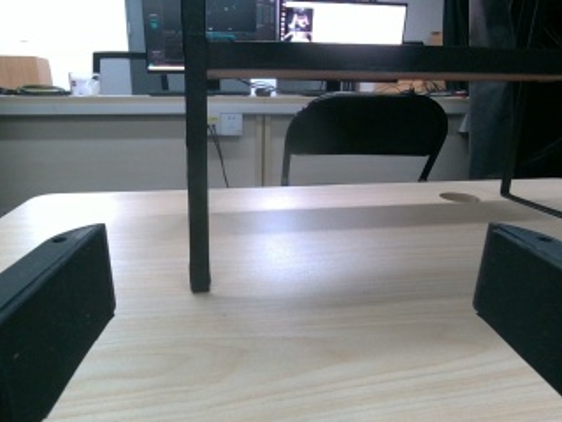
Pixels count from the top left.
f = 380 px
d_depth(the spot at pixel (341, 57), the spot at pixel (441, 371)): 53 millimetres
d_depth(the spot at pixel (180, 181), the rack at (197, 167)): 1292 millimetres
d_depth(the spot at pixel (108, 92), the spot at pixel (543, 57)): 1787 millimetres
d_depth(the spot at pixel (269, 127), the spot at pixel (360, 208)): 1081 millimetres
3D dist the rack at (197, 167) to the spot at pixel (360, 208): 289 millimetres
